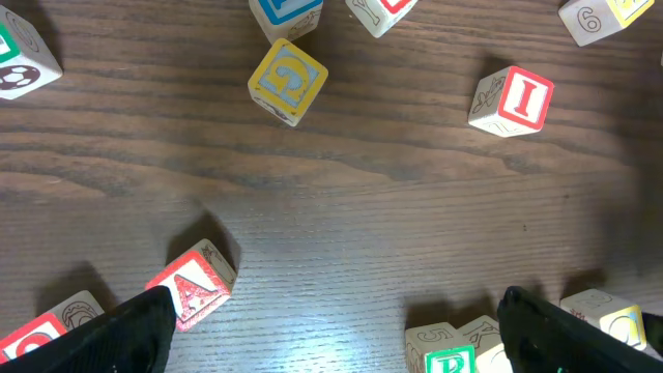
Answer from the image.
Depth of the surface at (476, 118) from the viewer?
The estimated depth of the surface at (476, 118) from the camera is 20.6 centimeters.
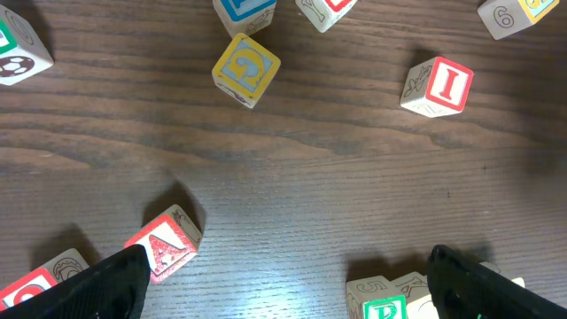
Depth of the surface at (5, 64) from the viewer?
The estimated depth of the surface at (5, 64) from the camera is 15.3 centimeters.
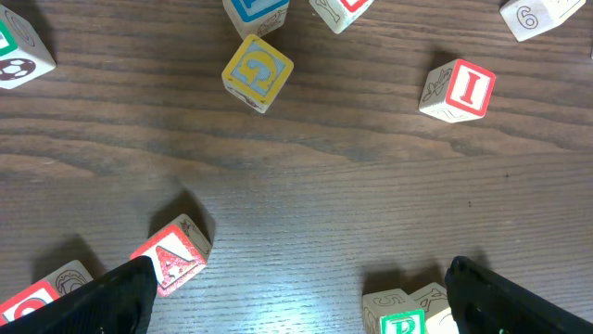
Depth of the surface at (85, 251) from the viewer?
The estimated depth of the surface at (85, 251) from the camera is 18.1 centimeters.
